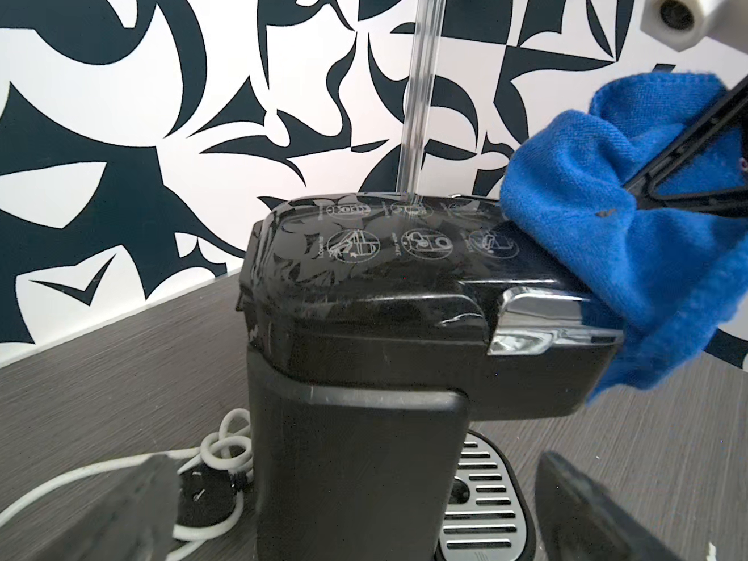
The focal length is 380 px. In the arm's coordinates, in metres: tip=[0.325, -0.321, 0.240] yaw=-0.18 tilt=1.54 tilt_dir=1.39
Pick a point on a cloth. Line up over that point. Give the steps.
Cloth: pixel (617, 229)
Going straight down, the gripper lands: below the image
Error right in the image ≈ 0.106 m
Error up in the image ≈ 0.080 m
Image right, in the arm's axes = (cos(yaw), sin(yaw)) = (cos(-0.18), sin(-0.18)) = (0.984, -0.179)
Image up, in the arm's axes = (-sin(yaw), cos(yaw)) = (0.179, 0.984)
Move = error right × image right + error up × image up = 0.106 × (0.984, -0.179) + 0.080 × (0.179, 0.984) = (0.119, 0.060) m
Target = tip + move = (0.325, -0.321) + (0.119, 0.060) = (0.444, -0.261) m
Length of the move = √(0.119² + 0.060²) = 0.133 m
Lined up already (within 0.02 m)? 0.133 ≥ 0.02, so no
